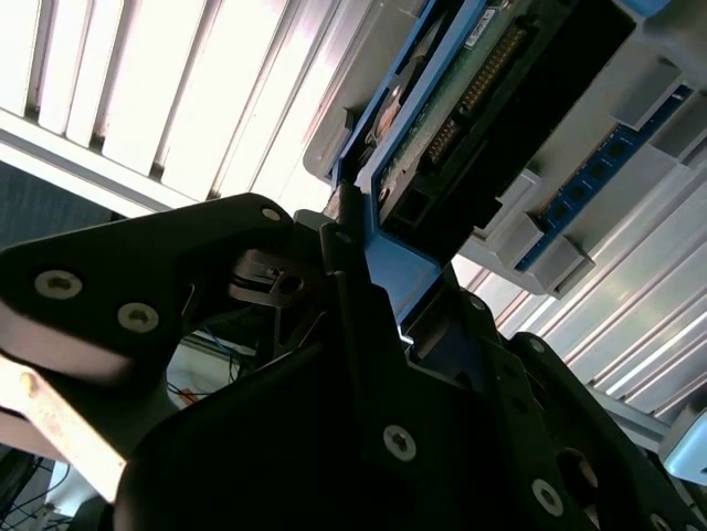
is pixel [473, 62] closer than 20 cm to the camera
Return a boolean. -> True
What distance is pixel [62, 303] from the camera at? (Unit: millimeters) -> It's 64 mm away.
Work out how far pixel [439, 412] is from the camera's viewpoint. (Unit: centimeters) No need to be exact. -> Depth: 8 cm.
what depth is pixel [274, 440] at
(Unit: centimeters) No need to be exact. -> About 6 cm from the camera.
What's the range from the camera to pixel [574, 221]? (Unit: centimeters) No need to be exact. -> It's 30 cm away.
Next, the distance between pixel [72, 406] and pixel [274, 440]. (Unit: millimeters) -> About 29 mm.
